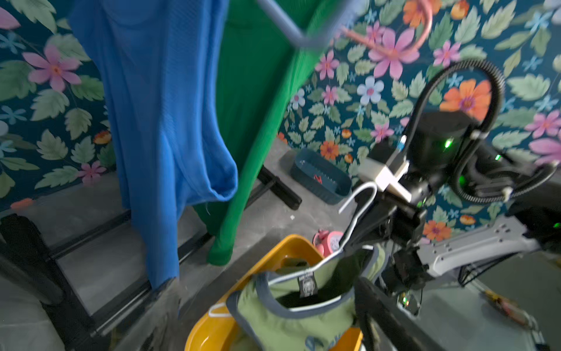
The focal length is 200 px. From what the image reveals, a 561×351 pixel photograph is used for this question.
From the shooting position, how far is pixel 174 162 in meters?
0.167

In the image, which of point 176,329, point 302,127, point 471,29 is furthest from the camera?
point 302,127

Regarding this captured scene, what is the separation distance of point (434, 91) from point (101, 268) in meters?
1.008

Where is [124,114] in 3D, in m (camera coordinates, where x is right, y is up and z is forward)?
(-0.197, 0.079, 0.264)

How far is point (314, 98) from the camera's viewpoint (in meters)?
0.871

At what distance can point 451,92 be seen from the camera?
2.020 ft

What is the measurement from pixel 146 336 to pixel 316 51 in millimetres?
228

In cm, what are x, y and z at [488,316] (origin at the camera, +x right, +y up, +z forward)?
(75.2, -45.0, 67.7)

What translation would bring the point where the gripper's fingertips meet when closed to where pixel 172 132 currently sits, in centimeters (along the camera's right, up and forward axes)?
(-7.3, 8.2, 5.1)

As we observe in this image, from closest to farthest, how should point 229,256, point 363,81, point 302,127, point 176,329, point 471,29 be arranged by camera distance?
point 176,329
point 229,256
point 471,29
point 363,81
point 302,127

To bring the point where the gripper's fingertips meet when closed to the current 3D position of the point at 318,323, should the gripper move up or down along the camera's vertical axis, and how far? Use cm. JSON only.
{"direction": "down", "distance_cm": 14.3}

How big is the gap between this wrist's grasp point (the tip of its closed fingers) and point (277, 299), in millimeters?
251

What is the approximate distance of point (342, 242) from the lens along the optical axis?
0.945 feet

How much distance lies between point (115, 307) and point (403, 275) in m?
0.664

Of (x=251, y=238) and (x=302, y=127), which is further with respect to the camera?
(x=302, y=127)

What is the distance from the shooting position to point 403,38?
0.631 meters

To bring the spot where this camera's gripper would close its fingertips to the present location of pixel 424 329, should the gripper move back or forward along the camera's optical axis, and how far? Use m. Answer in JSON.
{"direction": "back", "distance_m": 0.033}

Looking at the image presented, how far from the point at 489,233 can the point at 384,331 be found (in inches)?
21.96

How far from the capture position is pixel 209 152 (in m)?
0.192

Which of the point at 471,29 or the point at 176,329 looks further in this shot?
the point at 471,29

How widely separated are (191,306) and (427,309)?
2.284 feet

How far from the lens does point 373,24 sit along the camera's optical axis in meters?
0.659

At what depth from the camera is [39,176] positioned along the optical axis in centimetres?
42.8

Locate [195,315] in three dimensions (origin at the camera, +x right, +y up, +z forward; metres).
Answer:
(-0.154, -0.264, 0.400)

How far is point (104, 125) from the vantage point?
1.541 feet

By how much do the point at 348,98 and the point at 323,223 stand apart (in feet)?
1.572

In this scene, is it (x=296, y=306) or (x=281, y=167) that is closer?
(x=296, y=306)
